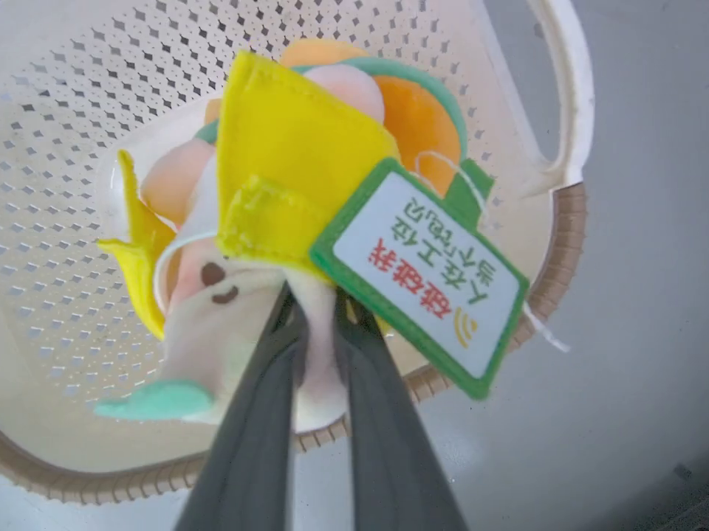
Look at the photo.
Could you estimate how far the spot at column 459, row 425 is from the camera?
I'd say 0.320 m.
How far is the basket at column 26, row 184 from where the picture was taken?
Maybe 0.212 m.
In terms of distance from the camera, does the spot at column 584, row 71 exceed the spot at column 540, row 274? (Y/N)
N
